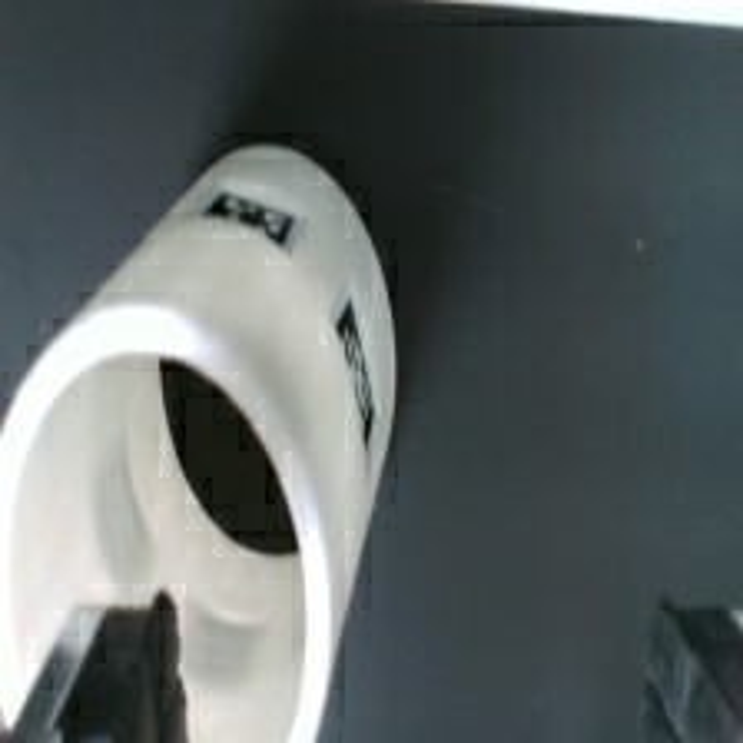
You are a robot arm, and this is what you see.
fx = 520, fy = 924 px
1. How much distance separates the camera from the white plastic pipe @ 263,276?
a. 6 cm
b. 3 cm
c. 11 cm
c. 11 cm
